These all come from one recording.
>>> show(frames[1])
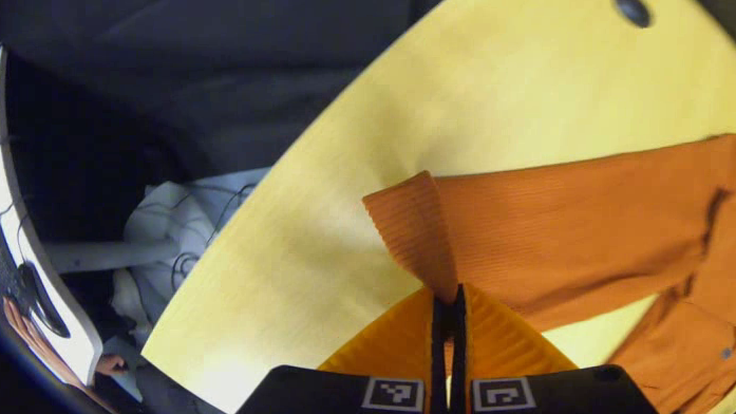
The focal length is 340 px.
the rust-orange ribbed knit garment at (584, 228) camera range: 21 cm
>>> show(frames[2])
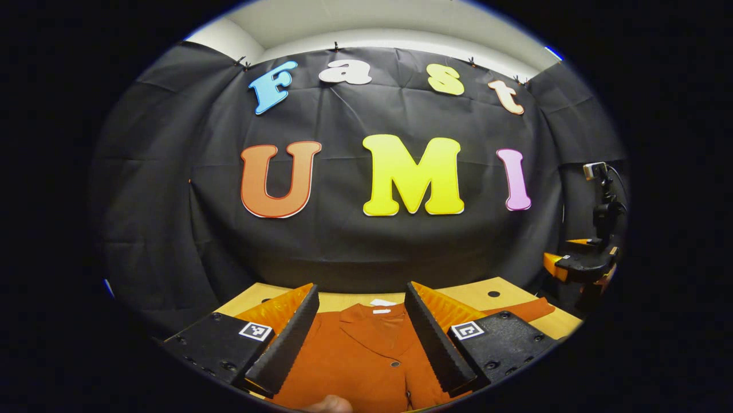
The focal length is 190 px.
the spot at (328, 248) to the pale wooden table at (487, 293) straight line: 64 cm
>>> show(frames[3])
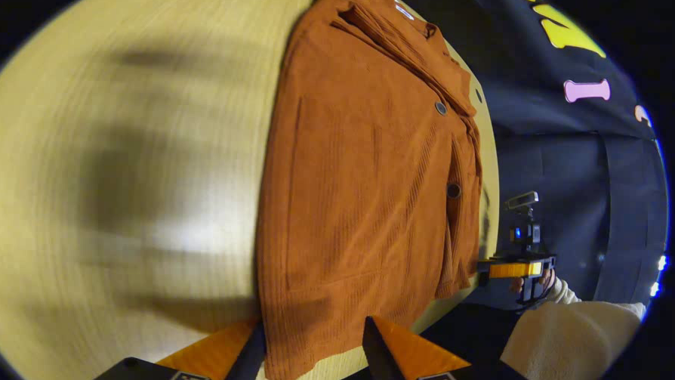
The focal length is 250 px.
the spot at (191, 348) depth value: 7 cm
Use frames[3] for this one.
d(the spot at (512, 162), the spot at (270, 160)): 85 cm
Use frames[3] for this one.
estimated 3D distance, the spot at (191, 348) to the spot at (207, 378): 3 cm
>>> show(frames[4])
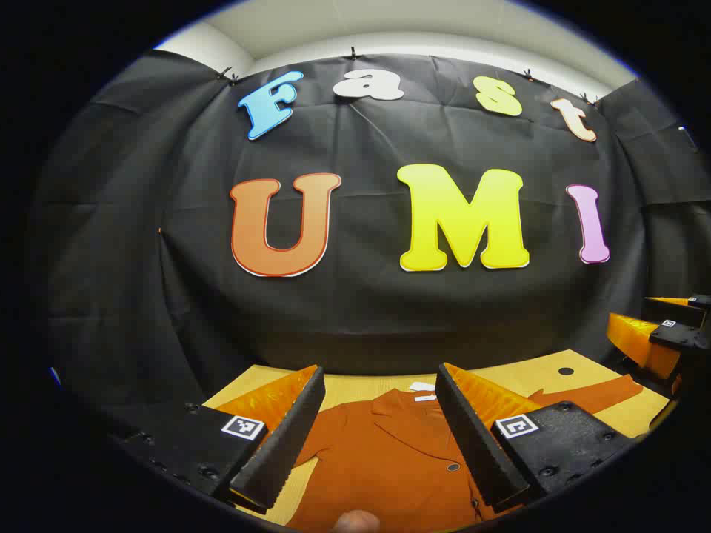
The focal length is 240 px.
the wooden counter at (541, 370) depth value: 47 cm
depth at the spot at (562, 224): 49 cm
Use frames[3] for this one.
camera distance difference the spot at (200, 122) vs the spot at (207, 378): 5 cm
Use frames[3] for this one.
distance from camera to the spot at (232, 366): 6 cm
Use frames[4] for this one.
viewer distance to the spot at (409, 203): 54 cm
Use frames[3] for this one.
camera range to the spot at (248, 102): 12 cm
